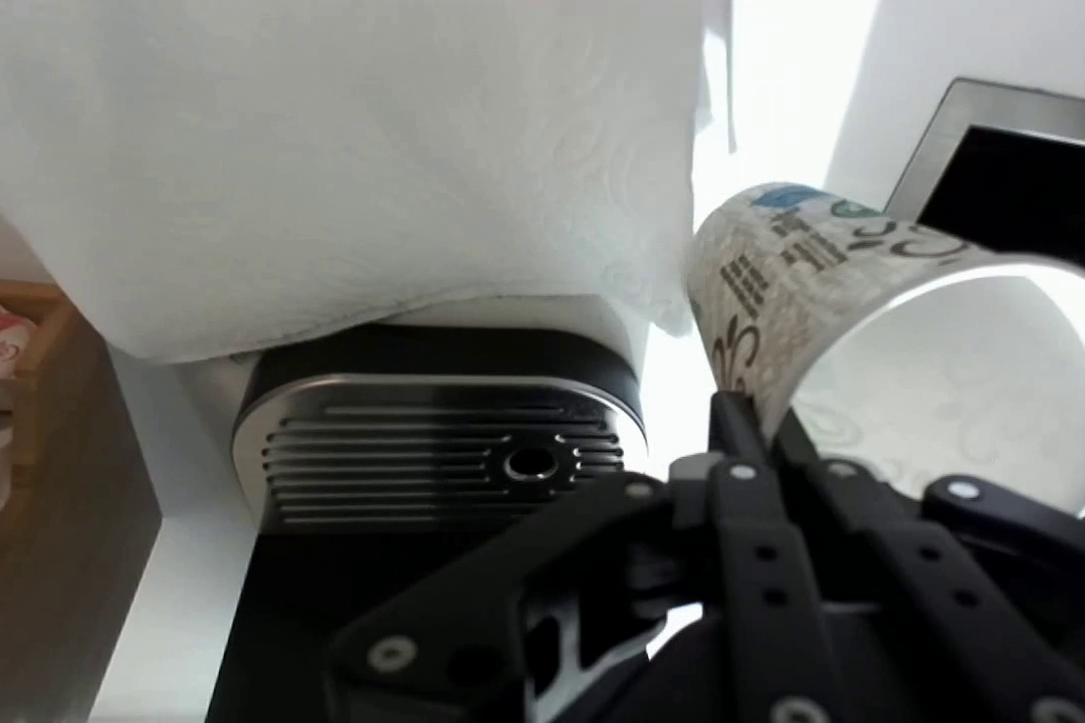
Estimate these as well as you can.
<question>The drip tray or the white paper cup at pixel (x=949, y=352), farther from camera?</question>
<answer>Measured from the camera, the farther of the drip tray and the white paper cup at pixel (x=949, y=352) is the drip tray.</answer>
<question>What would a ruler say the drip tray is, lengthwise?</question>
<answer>In real life, the drip tray is about 18.6 centimetres long.</answer>
